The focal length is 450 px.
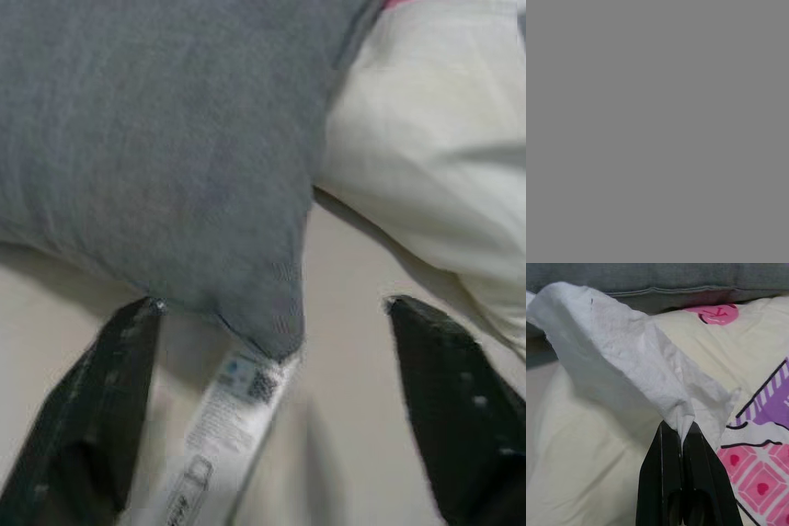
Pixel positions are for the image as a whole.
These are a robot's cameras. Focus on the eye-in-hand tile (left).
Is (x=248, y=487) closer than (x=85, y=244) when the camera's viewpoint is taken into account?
No

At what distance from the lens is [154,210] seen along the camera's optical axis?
0.14 metres

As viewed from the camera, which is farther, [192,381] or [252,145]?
[192,381]

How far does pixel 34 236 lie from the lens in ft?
0.58

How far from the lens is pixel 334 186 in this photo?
9.70 inches

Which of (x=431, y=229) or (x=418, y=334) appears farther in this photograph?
(x=431, y=229)

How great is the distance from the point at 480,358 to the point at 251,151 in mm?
95

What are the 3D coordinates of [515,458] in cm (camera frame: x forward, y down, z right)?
(6.6, 2.8, 3.6)

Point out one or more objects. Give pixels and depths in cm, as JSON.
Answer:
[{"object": "small white packet", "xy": [225, 422], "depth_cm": 18.2}]

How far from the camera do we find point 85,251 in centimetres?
15.9

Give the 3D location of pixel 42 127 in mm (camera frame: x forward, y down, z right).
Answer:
(162, -50, -82)

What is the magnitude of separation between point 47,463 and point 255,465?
154 millimetres

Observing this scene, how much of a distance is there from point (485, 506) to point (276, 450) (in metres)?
0.14

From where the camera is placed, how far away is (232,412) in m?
0.18

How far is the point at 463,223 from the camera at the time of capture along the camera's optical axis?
0.21m

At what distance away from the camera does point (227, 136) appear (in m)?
0.15

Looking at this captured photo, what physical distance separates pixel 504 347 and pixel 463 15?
192mm

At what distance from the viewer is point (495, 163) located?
0.683 feet
